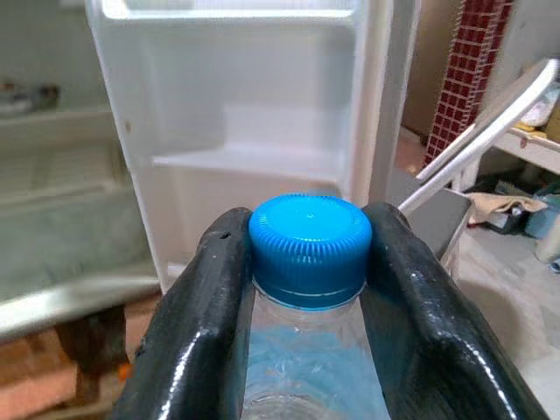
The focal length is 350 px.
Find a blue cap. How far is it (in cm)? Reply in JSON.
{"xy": [310, 241], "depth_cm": 7.8}
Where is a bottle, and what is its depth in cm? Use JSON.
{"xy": [321, 258], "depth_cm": 7.6}
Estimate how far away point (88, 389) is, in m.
0.87
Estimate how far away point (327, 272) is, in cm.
7.6
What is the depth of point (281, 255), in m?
0.08
